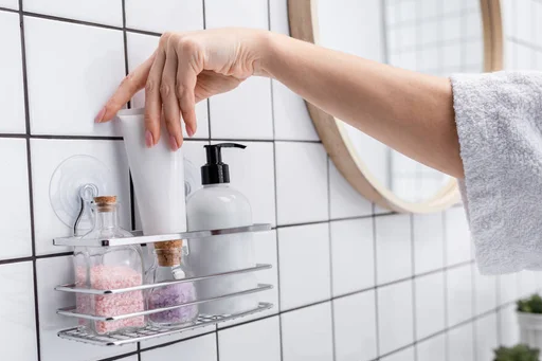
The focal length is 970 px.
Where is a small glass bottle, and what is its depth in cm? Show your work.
Location: (108, 273)
Edges: (104, 196), (112, 331)
Apparent span = √((112 − 104)² + (331 − 196)²) = 135 px
Actual span ≈ 13.9 cm
Distance = focal length × actual span ÷ apparent span = 970 × 13.9 ÷ 135 = 99.9 cm
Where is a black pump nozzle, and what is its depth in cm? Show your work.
Location: (216, 164)
Edges: (208, 184), (224, 143)
Apparent span = √((224 − 208)² + (184 − 143)²) = 44 px
Actual span ≈ 4.9 cm
Distance = focal length × actual span ÷ apparent span = 970 × 4.9 ÷ 44 = 108.0 cm
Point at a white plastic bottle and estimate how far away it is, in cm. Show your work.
Location: (221, 247)
Edges: (213, 145), (228, 312)
Apparent span = √((228 − 213)² + (312 − 145)²) = 168 px
Actual span ≈ 18.5 cm
Distance = focal length × actual span ÷ apparent span = 970 × 18.5 ÷ 168 = 106.8 cm
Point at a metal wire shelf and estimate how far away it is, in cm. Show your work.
Location: (157, 238)
Edges: (55, 245), (269, 228)
Apparent span = √((269 − 55)² + (245 − 228)²) = 215 px
Actual span ≈ 21.3 cm
Distance = focal length × actual span ÷ apparent span = 970 × 21.3 ÷ 215 = 96.1 cm
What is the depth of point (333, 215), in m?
1.364
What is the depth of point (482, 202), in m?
1.014
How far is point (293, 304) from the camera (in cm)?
129.5
